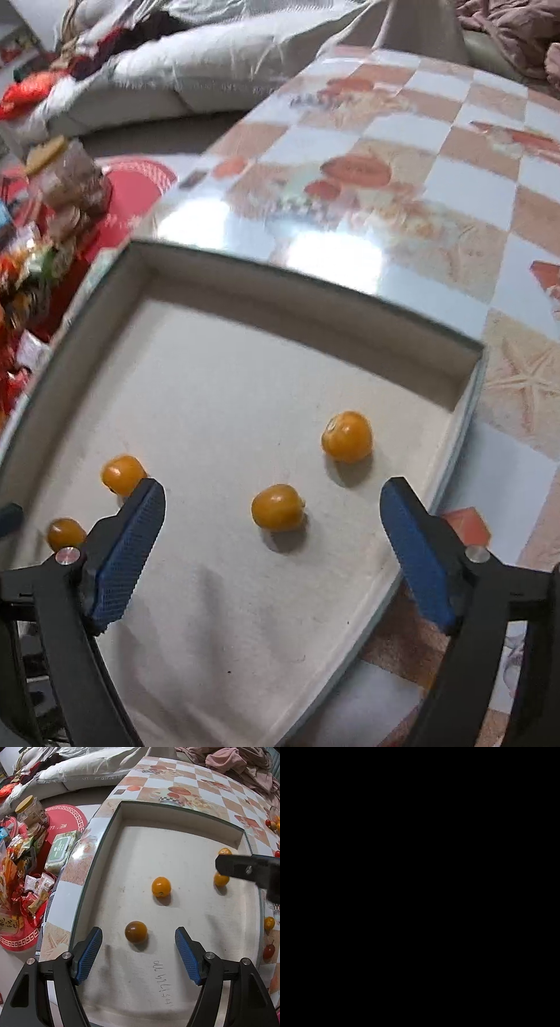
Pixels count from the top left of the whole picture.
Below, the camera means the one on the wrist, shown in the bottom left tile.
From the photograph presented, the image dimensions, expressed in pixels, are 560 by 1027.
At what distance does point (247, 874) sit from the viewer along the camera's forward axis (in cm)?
7.4

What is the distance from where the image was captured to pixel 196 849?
0.581 ft

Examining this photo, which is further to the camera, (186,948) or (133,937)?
(133,937)

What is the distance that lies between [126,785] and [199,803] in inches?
6.78

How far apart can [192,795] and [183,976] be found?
1.114 ft

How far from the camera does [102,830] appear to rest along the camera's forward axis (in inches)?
7.78

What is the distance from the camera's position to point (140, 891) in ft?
0.510

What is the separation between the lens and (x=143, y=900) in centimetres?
15.1

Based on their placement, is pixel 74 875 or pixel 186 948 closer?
pixel 186 948

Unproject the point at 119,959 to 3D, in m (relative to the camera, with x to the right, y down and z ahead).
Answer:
(-0.022, 0.078, 0.128)

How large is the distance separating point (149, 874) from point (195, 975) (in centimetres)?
12.4

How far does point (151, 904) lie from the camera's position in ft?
0.489

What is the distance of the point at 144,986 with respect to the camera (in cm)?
11.6

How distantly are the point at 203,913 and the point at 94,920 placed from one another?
0.129 m

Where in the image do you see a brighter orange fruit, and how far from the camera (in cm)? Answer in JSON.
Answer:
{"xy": [161, 886], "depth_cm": 13.7}

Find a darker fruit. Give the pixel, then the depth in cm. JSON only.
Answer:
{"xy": [136, 931], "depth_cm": 12.0}

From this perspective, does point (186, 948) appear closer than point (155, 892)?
Yes

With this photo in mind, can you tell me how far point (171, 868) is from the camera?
166 millimetres

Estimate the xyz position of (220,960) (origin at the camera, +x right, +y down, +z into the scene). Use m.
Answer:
(0.051, 0.046, 0.063)

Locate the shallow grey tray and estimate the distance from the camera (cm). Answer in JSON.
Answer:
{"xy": [180, 818], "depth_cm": 18.3}
